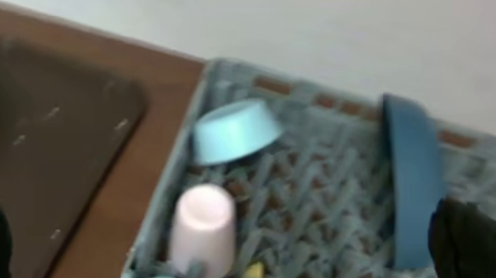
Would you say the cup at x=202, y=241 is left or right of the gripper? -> Left
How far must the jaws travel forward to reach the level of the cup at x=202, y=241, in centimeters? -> 24.6 cm
